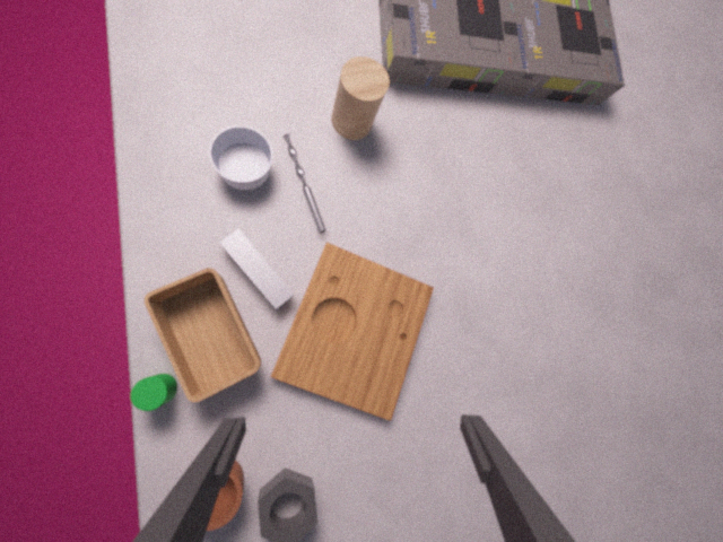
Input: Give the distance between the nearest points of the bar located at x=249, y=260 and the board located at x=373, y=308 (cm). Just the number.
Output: 0.8
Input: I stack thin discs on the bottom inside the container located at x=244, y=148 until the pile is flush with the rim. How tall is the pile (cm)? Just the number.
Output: 2.0
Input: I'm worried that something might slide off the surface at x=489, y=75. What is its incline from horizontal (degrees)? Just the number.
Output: 90
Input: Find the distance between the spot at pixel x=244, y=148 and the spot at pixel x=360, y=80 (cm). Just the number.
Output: 11.0
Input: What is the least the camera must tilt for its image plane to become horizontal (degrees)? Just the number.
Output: 16
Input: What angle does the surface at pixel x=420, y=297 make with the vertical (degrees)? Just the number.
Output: 90
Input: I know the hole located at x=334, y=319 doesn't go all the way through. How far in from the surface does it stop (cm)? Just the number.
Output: 0.7
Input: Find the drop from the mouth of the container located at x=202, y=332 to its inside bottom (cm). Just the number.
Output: 2.8
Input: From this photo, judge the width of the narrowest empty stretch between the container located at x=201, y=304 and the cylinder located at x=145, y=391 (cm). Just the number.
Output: 0.9
